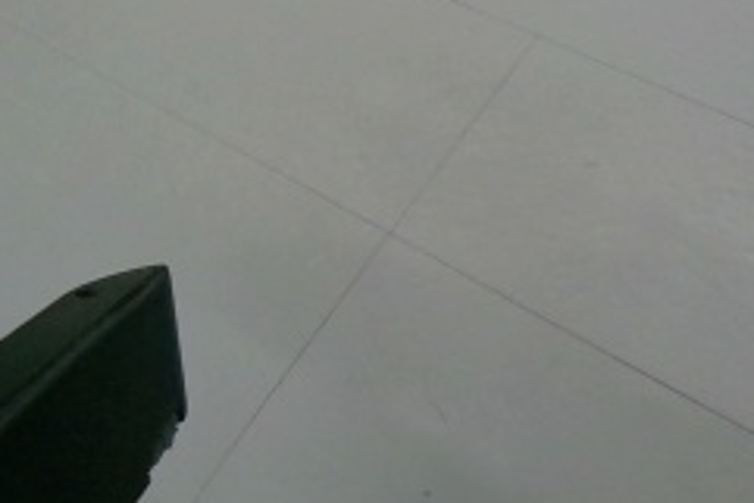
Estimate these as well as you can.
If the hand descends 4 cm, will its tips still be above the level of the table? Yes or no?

Yes.

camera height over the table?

18.7 cm.

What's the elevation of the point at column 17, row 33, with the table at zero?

0.0 cm.

